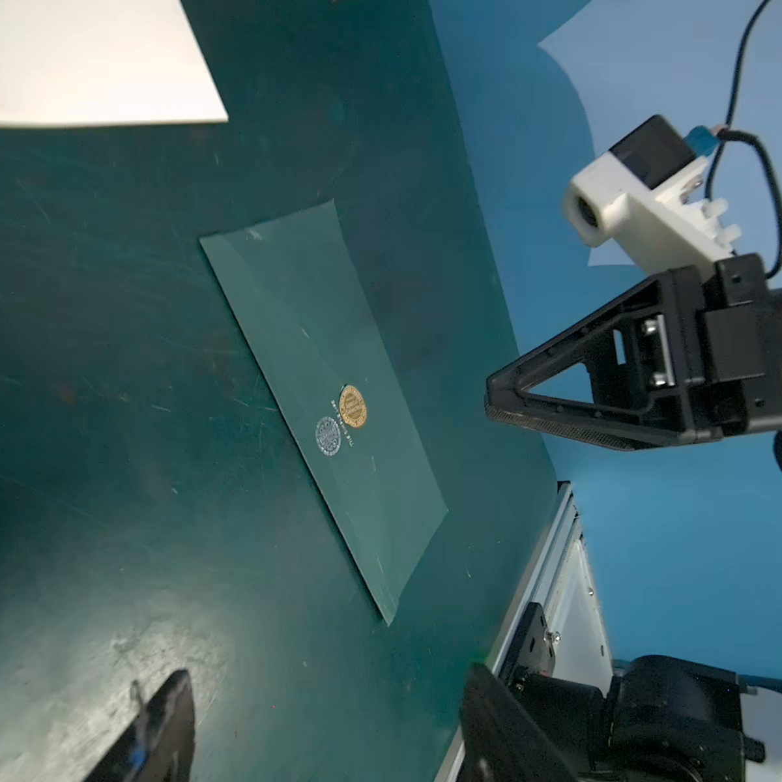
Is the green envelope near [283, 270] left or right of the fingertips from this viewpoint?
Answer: left
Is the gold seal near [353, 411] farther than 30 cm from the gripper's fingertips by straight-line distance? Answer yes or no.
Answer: no
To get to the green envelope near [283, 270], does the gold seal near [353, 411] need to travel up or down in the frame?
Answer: up
